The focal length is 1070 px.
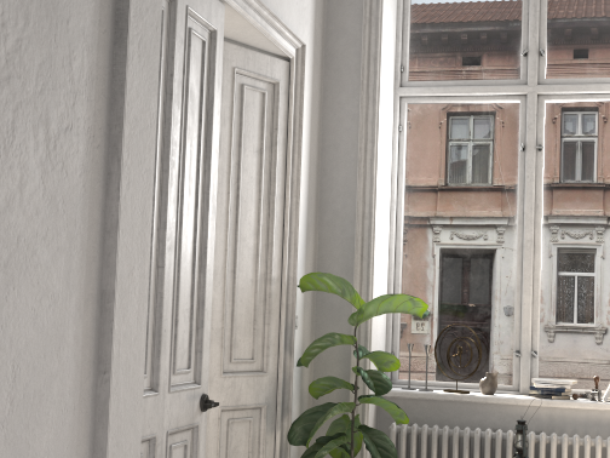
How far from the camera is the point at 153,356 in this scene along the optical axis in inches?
168

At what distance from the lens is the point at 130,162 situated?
3948mm

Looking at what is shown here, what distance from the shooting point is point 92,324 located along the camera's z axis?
12.0 feet

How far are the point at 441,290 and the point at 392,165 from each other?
34.3 inches

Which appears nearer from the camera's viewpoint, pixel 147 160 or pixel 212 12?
pixel 147 160

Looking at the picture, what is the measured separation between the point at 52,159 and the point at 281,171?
2.66m

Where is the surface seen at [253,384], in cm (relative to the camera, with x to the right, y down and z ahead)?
(-28, 83, 573)

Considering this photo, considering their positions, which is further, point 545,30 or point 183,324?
point 545,30

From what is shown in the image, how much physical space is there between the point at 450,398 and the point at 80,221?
3.57 metres

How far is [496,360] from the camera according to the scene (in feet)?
22.3

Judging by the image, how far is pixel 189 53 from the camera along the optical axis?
4.60 m

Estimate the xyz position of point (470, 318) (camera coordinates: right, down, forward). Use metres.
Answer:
(1.06, 0.57, 6.87)

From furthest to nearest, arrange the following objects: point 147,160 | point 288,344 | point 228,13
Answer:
point 288,344 > point 228,13 > point 147,160

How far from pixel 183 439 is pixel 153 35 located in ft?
5.65

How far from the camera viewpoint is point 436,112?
7.04m

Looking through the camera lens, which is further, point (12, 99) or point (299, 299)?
point (299, 299)

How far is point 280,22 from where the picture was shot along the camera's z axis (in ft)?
18.5

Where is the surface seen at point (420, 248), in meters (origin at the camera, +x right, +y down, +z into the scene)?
(0.75, 0.13, 6.99)

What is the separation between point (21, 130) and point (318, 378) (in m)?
3.28

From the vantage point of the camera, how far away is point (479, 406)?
21.6 feet

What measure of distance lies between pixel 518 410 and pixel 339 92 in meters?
2.23

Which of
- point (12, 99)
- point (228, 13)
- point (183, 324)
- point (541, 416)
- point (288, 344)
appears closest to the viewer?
point (12, 99)

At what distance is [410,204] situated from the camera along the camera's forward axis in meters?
7.03
